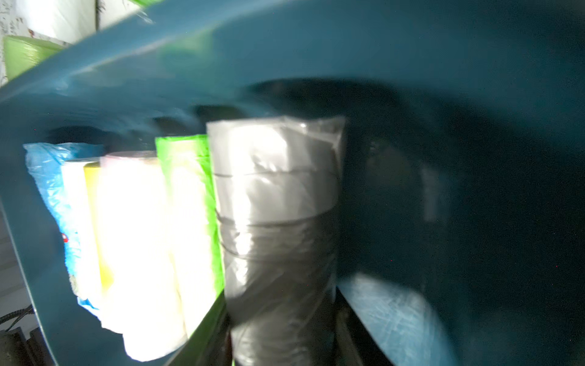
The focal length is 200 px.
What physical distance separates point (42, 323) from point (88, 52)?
28.4 centimetres

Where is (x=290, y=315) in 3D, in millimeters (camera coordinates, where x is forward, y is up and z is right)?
(61, -37, 2)

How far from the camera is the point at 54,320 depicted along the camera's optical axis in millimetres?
211

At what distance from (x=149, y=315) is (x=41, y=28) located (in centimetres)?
21.6

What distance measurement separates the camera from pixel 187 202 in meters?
0.10

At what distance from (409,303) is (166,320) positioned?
14.2cm

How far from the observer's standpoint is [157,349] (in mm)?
133

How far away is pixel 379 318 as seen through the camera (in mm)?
106

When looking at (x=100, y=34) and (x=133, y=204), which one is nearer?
(x=100, y=34)

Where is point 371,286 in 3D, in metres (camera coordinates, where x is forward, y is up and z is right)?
(0.105, -0.051, 0.045)

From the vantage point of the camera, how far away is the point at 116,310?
0.534 feet

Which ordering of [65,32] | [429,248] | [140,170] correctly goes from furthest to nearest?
[65,32]
[140,170]
[429,248]

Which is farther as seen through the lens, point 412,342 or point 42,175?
point 42,175

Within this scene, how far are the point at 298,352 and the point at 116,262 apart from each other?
0.423 ft

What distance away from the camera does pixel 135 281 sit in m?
0.12

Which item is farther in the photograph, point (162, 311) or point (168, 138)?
point (162, 311)

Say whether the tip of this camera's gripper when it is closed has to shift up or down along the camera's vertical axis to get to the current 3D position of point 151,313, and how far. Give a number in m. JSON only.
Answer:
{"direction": "down", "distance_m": 0.027}

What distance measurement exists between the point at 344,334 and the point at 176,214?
0.286 ft

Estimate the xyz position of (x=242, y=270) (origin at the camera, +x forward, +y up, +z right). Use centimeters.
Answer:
(6.1, -2.5, -1.2)

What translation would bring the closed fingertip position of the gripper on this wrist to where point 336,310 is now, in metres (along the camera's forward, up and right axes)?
(-0.018, 0.004, 0.019)

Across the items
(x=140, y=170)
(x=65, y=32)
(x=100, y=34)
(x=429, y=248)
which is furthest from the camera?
(x=65, y=32)

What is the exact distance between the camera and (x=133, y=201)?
0.11m

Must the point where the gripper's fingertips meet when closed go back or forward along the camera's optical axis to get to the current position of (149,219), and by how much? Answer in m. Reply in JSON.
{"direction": "forward", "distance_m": 0.021}

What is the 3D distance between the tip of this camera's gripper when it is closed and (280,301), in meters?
0.04

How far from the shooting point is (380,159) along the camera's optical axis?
0.09m

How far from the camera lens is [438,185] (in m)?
0.08

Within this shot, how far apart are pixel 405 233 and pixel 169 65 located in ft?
0.36
